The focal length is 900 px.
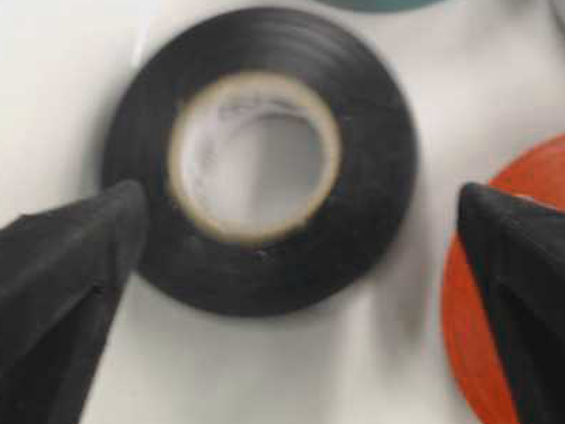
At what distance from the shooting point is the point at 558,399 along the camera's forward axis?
130 millimetres

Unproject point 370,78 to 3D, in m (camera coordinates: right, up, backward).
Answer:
(0.018, 0.027, -0.182)

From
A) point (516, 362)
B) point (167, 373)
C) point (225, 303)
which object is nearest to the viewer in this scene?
point (516, 362)

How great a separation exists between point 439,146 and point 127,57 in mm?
77

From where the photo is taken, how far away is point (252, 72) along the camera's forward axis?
0.19m

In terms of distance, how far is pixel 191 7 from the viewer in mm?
213

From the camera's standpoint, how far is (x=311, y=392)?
19.7 cm

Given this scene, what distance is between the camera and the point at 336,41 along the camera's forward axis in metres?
0.18

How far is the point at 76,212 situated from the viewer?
5.55 inches

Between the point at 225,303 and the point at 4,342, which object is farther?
the point at 225,303

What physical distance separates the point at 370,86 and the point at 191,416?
0.270ft

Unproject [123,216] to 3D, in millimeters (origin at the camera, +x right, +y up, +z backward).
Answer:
(-27, -1, -155)

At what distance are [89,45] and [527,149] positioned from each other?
0.328ft

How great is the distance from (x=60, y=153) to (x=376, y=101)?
0.07 m

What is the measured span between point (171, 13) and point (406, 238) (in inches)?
3.05

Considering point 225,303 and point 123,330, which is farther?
point 123,330

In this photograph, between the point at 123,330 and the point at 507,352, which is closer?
the point at 507,352

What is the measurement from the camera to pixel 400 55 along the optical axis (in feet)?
0.66

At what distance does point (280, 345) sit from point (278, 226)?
3.2cm

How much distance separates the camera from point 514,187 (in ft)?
0.59

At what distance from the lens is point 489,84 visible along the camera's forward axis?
198mm

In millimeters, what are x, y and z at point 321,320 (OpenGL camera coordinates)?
(8, -24, -198)

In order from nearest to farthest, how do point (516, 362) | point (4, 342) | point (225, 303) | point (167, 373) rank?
point (4, 342), point (516, 362), point (225, 303), point (167, 373)
